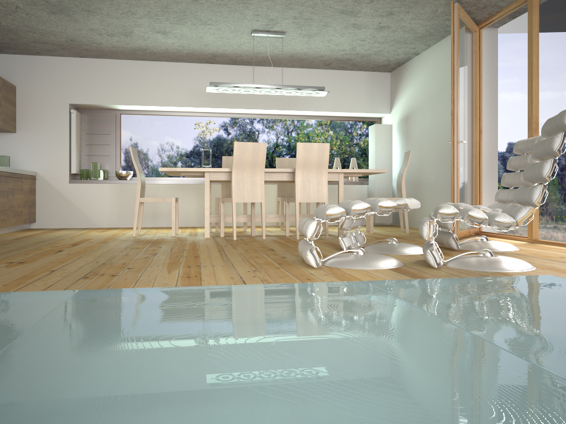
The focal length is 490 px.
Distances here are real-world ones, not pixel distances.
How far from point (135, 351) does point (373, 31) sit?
535 centimetres

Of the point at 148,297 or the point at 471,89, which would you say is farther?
the point at 471,89

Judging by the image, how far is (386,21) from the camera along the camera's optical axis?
5.59 m

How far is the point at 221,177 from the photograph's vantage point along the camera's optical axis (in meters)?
5.36

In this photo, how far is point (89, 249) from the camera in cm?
418

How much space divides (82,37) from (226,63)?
2.06 metres

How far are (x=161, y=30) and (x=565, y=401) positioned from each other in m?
5.80

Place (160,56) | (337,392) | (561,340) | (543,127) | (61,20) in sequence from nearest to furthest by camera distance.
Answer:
(337,392) < (561,340) < (543,127) < (61,20) < (160,56)

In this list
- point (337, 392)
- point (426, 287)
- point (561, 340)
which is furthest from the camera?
point (426, 287)

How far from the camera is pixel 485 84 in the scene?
5779 mm

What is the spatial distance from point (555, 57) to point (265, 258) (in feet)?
10.8

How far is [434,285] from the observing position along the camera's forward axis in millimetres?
2471

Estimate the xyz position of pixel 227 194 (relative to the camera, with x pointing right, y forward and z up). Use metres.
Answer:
(-0.76, 6.74, 0.04)

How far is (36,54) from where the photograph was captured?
6.87 meters

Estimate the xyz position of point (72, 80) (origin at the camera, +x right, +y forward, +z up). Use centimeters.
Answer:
(-302, 702, 167)

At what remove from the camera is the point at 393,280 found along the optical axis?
2.60 m

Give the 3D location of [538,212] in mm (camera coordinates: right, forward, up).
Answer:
(2458, 4711, -149)

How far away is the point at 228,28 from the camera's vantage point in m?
5.83

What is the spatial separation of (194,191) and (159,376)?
6.22 meters

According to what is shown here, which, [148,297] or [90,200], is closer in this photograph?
[148,297]

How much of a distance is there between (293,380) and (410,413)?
298 millimetres

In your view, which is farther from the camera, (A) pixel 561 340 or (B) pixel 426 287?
(B) pixel 426 287

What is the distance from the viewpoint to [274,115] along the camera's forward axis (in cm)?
795
